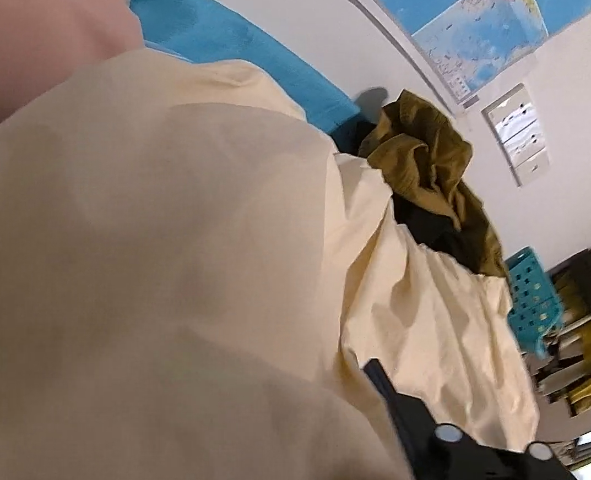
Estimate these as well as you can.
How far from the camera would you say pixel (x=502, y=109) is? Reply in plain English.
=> The camera is separated from pixel (x=502, y=109) by 42.1 cm.
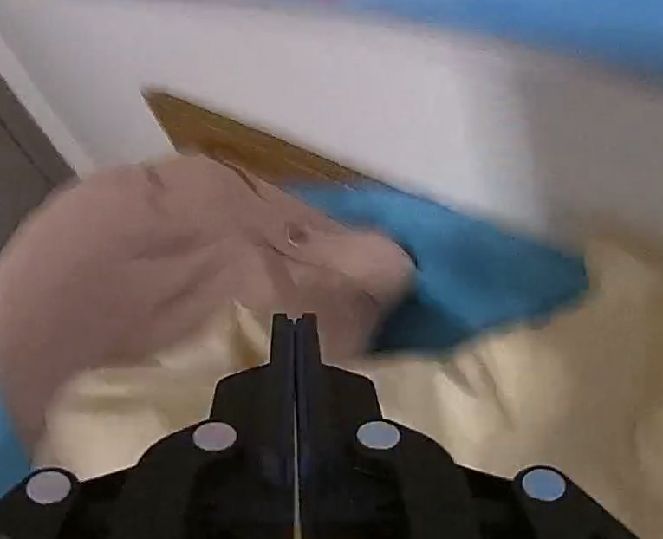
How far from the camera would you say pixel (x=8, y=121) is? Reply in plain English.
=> The camera is separated from pixel (x=8, y=121) by 100.3 cm.
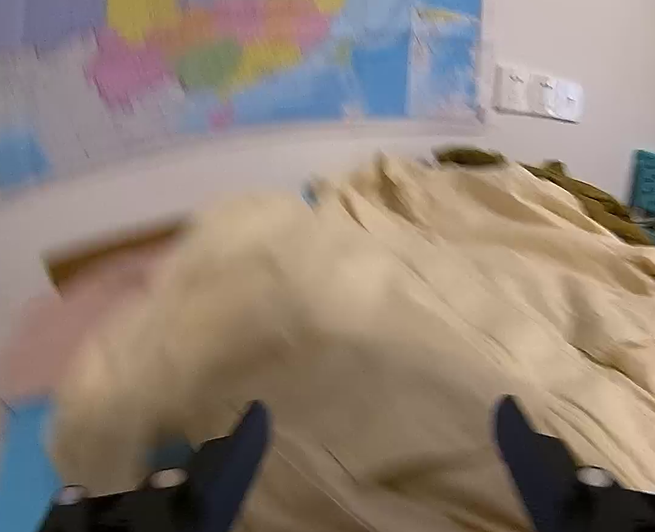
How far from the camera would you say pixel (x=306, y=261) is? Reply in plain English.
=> The camera is separated from pixel (x=306, y=261) by 33.0 cm.
